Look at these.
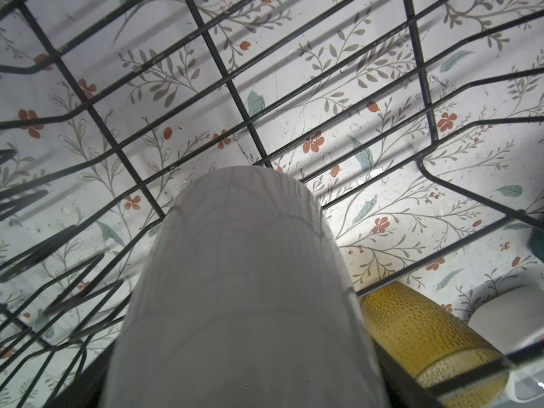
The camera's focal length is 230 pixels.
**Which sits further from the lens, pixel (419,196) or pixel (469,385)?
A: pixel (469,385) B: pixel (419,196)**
B

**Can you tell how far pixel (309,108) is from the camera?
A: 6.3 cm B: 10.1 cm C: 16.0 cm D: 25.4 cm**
C

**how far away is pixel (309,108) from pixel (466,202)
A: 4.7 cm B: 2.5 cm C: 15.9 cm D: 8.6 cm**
C

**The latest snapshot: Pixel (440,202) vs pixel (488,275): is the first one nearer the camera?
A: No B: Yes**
B

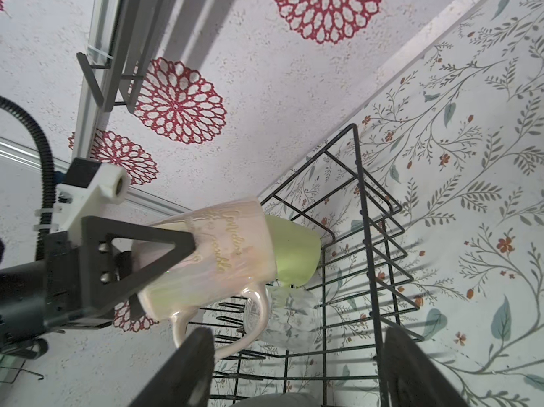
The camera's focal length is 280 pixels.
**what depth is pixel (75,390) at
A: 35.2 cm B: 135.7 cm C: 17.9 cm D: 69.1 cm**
D

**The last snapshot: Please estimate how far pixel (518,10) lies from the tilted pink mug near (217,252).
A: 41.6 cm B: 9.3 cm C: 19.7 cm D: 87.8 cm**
A

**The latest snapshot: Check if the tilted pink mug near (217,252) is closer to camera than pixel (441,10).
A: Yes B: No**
A

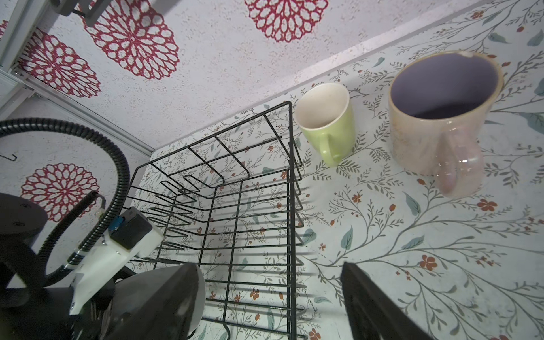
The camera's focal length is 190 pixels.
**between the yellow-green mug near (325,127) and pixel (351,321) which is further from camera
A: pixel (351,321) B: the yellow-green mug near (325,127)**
B

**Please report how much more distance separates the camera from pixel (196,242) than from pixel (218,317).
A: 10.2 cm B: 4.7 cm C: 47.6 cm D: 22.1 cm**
A

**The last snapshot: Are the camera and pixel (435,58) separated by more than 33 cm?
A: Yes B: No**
B

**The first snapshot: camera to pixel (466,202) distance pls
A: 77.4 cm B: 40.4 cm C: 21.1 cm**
C

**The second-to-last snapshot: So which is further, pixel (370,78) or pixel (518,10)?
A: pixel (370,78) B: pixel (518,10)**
A

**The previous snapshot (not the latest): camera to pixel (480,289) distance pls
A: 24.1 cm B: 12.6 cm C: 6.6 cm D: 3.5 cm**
A

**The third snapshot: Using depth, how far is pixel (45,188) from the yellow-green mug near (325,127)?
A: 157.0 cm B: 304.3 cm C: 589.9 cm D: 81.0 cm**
D

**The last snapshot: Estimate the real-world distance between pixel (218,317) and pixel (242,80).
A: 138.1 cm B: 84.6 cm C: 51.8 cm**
C

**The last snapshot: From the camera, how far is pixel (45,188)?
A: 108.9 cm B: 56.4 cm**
B

